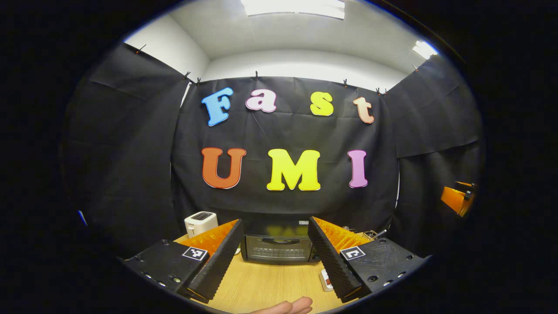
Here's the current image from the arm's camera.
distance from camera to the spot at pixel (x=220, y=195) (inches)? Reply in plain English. The depth of the spot at pixel (x=220, y=195) is 31 inches.
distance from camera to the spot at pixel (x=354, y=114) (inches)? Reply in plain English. The depth of the spot at pixel (x=354, y=114) is 34 inches.
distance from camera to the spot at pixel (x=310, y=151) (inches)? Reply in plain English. The depth of the spot at pixel (x=310, y=151) is 33 inches.
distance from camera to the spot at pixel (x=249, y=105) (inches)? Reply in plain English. The depth of the spot at pixel (x=249, y=105) is 34 inches.
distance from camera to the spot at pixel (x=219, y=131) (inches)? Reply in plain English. The depth of the spot at pixel (x=219, y=131) is 33 inches.
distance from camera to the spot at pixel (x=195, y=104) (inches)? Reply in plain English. The depth of the spot at pixel (x=195, y=104) is 33 inches.
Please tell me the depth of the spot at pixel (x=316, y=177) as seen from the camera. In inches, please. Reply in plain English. From where the picture was taken, the spot at pixel (x=316, y=177) is about 32 inches away.
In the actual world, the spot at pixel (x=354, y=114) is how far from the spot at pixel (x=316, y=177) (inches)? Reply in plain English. The Euclidean distance from the spot at pixel (x=354, y=114) to the spot at pixel (x=316, y=177) measures 24 inches.
